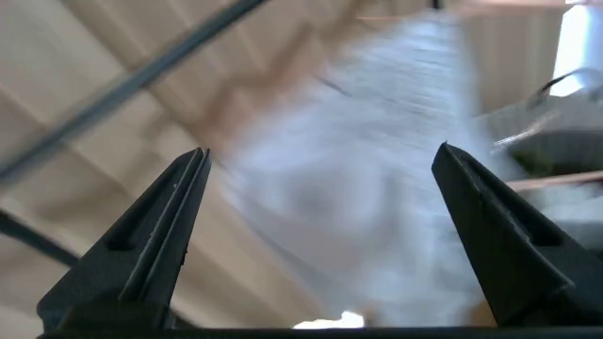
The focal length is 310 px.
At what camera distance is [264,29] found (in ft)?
1.98

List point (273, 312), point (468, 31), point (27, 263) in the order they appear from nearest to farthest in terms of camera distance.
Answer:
1. point (27, 263)
2. point (468, 31)
3. point (273, 312)

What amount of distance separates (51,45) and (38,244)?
0.25m

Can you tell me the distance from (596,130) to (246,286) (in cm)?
112.1

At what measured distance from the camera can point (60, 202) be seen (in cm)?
52.1

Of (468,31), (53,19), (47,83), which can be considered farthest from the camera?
(468,31)

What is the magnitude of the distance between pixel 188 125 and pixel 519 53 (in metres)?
1.12

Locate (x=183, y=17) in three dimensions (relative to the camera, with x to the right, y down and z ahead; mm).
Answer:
(-183, -245, 492)

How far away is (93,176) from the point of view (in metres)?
0.58

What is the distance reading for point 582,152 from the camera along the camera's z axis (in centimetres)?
93.3

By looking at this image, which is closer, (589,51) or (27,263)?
(27,263)

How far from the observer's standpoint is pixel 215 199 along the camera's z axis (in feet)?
2.06

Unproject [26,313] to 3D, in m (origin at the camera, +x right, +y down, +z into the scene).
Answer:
(-0.494, 0.264, 0.561)

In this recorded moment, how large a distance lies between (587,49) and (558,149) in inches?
18.30

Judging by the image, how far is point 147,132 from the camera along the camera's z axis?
0.50 meters

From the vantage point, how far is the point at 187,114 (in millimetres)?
611

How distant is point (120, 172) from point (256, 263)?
0.44 m

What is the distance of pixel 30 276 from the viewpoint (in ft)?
1.82

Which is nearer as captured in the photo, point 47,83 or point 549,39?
point 47,83

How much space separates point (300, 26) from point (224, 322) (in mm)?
782

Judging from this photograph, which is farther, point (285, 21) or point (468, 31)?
point (468, 31)

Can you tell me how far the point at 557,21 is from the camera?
106.9 cm

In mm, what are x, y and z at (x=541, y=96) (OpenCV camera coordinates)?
(700, -209, 865)
